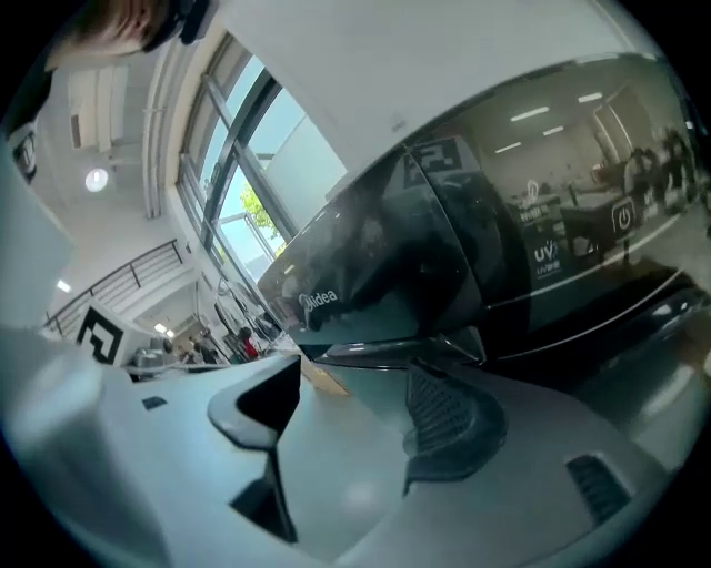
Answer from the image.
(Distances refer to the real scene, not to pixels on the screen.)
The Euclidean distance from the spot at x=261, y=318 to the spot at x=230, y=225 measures 5.8 feet.
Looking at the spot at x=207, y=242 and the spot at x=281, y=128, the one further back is the spot at x=207, y=242.
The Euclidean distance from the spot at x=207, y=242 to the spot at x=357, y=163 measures 11.7 feet.
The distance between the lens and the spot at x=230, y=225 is 8.3 feet.
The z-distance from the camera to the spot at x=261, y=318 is 8.4 feet.
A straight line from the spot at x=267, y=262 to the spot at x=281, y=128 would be 7.3 feet long.
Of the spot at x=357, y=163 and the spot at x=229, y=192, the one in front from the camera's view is the spot at x=357, y=163.
